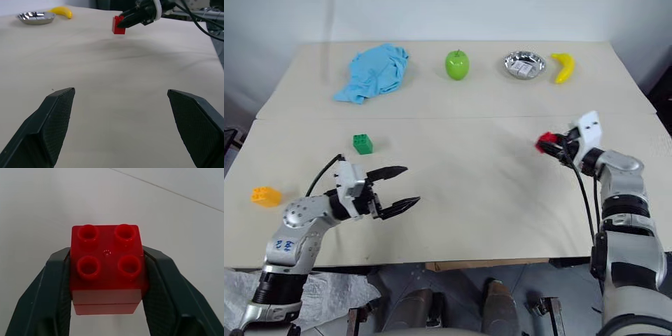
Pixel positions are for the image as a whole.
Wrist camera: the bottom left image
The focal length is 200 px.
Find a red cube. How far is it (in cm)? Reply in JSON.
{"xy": [107, 268], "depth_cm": 7.8}
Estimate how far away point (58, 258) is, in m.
0.077
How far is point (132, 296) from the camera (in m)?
0.081
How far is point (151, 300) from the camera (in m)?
0.072
